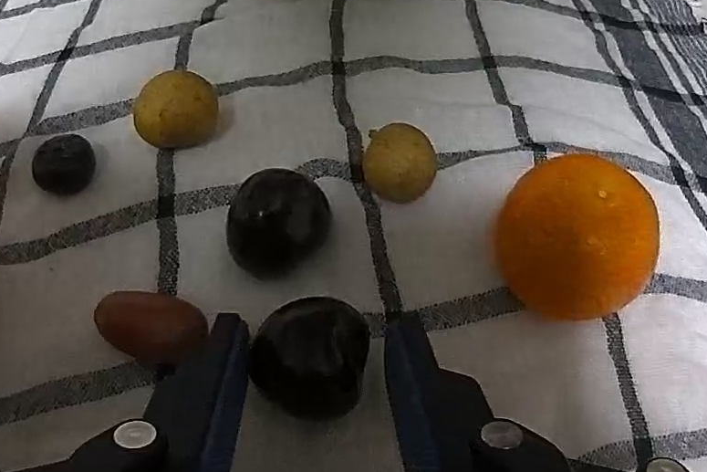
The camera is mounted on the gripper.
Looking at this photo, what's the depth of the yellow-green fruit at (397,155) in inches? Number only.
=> 6.2
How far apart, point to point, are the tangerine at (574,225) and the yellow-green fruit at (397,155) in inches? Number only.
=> 2.1
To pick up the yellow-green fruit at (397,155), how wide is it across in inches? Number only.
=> 0.8
